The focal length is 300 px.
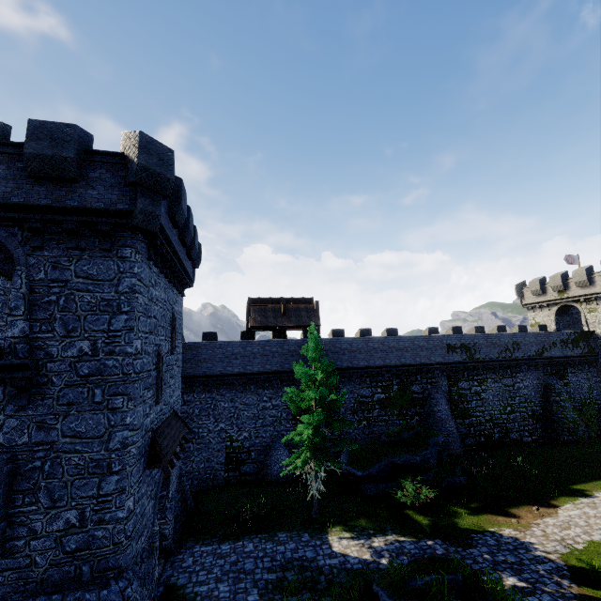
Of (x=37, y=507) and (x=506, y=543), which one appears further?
(x=506, y=543)

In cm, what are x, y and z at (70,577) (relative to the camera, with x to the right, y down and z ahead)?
(-657, 794, 860)

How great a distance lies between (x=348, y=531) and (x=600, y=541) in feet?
38.0

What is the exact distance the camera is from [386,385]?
2658cm

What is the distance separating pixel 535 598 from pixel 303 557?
886 cm

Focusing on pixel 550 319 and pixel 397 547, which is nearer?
pixel 397 547

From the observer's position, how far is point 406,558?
43.3 ft

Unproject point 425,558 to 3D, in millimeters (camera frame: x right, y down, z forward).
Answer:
(4638, 9536, 11117)

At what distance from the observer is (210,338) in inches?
1089

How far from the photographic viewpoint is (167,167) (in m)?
10.8

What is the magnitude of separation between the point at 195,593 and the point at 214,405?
12132 millimetres

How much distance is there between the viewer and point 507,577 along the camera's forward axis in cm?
1190

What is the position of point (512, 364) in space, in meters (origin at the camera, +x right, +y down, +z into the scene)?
(20.79, 6.31, 29.50)

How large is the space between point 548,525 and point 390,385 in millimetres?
12893

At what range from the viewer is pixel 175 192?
12.8m

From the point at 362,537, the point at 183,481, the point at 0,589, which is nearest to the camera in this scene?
the point at 0,589

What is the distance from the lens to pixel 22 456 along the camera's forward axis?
28.9 ft

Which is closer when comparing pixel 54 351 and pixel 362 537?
pixel 54 351

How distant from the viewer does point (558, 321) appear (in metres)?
36.1

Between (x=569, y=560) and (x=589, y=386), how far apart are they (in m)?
26.4

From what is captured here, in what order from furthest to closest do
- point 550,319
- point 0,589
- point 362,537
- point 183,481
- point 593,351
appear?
1. point 550,319
2. point 593,351
3. point 183,481
4. point 362,537
5. point 0,589

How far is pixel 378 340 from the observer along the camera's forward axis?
26578 millimetres

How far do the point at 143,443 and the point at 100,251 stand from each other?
272 inches
